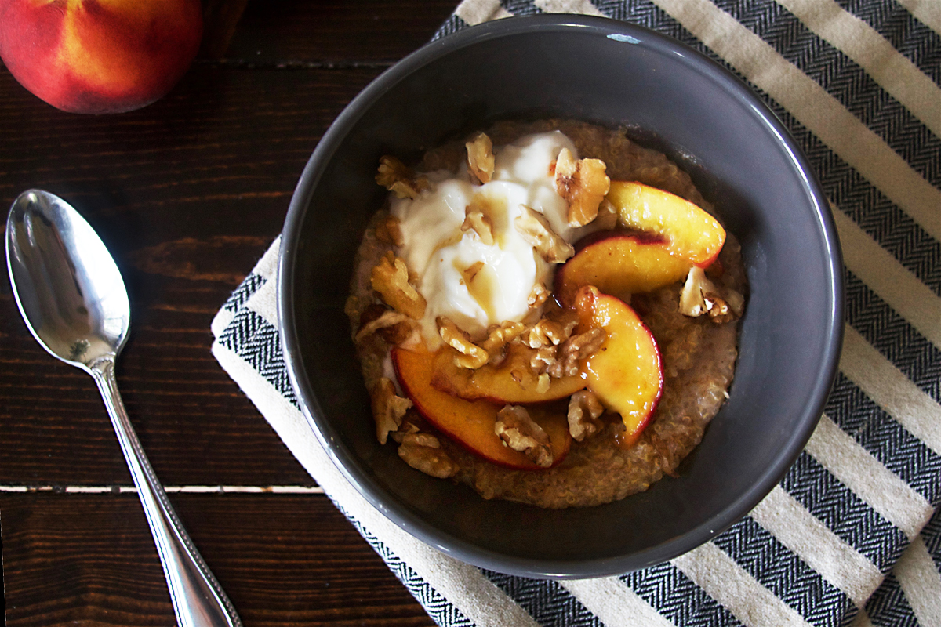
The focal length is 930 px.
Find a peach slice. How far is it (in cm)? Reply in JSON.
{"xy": [472, 414], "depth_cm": 26.7}
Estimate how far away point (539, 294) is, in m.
0.264
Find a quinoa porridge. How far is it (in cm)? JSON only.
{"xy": [521, 325], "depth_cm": 26.5}
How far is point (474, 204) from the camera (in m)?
0.267
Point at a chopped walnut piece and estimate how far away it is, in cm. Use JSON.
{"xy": [580, 186], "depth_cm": 26.4}
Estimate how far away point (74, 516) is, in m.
0.311
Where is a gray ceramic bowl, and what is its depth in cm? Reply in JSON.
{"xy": [716, 166], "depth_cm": 27.3}
